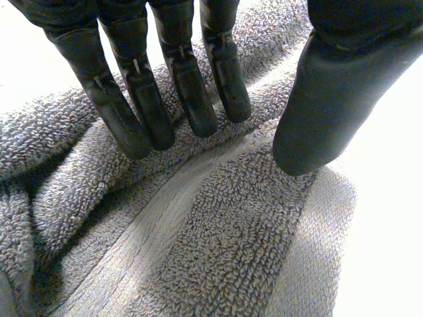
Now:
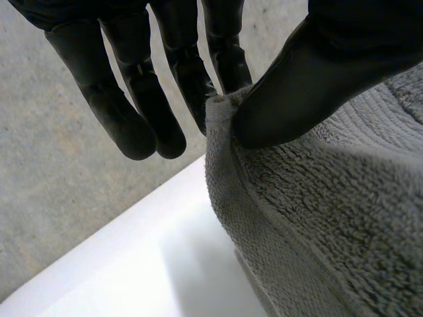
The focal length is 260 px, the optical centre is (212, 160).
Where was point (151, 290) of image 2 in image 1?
out of view
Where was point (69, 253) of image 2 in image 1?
out of view
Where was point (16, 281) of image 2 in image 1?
out of view
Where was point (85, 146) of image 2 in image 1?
out of view
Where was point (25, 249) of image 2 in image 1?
out of view
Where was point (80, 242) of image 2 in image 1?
out of view
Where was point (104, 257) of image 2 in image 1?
out of view
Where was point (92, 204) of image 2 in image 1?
out of view
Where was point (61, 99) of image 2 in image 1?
out of view
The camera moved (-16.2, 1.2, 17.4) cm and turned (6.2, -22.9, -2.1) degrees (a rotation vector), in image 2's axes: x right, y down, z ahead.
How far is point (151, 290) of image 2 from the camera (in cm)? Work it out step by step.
Match in image 1: out of view, so can't triangulate
Depth ≈ 23.7 cm
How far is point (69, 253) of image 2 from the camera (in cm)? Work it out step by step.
Match in image 1: out of view, so can't triangulate
Depth ≈ 43.9 cm
